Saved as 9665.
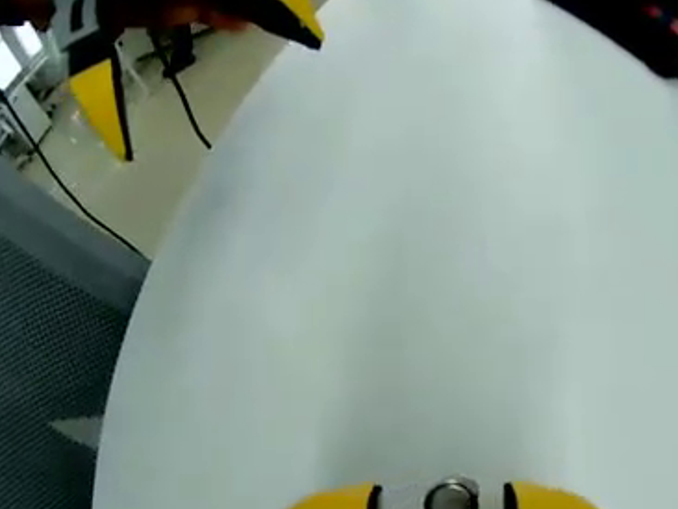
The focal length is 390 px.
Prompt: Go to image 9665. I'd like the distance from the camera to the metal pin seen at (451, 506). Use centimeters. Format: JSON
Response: {"result_cm": 8.5}

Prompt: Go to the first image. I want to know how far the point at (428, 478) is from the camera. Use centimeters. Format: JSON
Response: {"result_cm": 13.8}

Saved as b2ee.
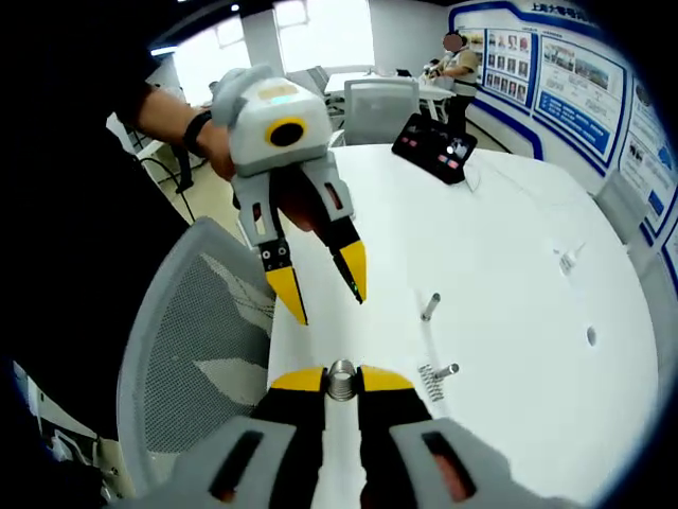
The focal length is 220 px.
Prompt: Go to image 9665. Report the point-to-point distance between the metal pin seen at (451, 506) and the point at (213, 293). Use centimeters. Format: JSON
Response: {"result_cm": 17.8}

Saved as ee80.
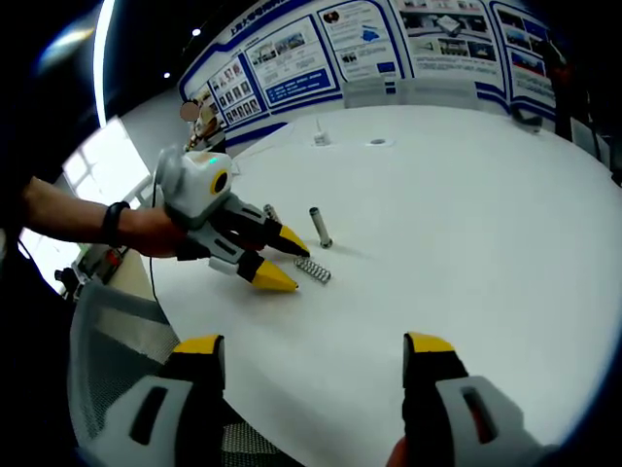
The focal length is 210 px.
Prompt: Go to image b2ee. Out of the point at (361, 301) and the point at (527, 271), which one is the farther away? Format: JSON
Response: {"result": "point at (527, 271)"}

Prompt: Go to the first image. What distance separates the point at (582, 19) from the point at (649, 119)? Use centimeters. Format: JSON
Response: {"result_cm": 17.4}

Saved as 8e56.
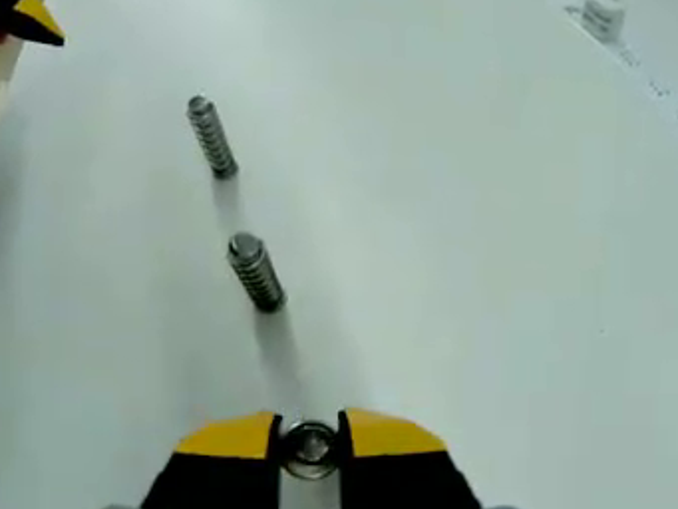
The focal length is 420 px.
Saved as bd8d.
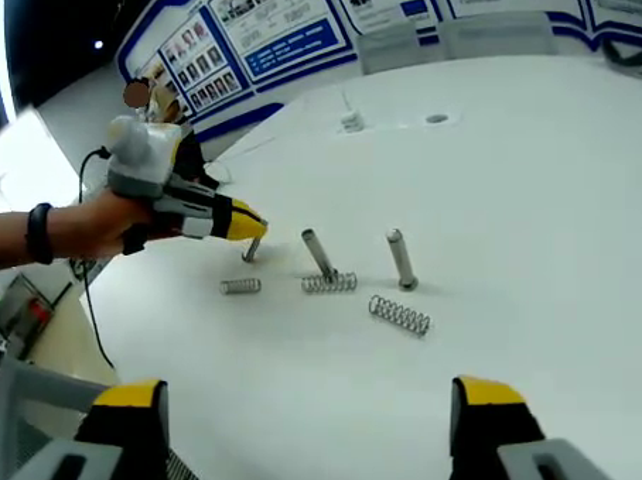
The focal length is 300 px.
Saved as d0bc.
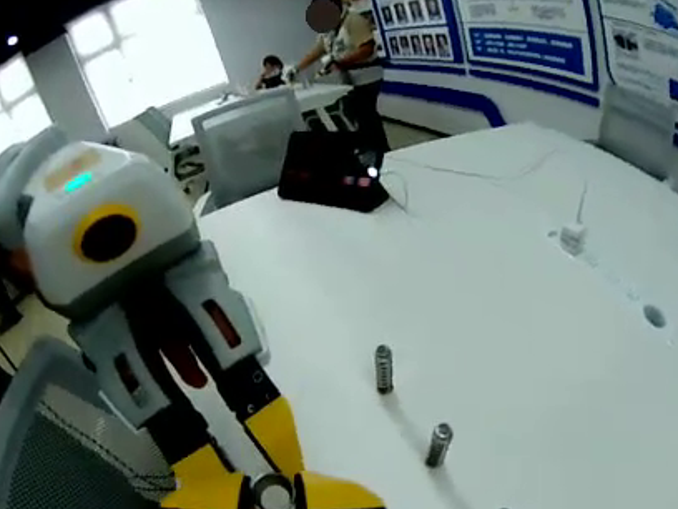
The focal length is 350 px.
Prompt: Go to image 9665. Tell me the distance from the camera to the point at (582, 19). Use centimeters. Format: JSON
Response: {"result_cm": 29.1}

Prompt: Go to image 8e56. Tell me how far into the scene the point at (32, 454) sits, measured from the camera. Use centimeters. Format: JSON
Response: {"result_cm": 16.3}

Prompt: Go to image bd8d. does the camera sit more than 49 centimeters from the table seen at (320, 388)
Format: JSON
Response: {"result": false}

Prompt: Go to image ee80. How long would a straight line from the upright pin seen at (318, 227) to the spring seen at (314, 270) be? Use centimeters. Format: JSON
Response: {"result_cm": 5.3}

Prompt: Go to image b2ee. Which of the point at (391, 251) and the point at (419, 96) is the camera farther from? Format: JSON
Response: {"result": "point at (419, 96)"}

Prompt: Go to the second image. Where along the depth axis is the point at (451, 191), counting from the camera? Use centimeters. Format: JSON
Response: {"result_cm": 46.5}

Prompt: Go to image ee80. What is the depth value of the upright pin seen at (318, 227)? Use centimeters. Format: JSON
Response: {"result_cm": 24.7}

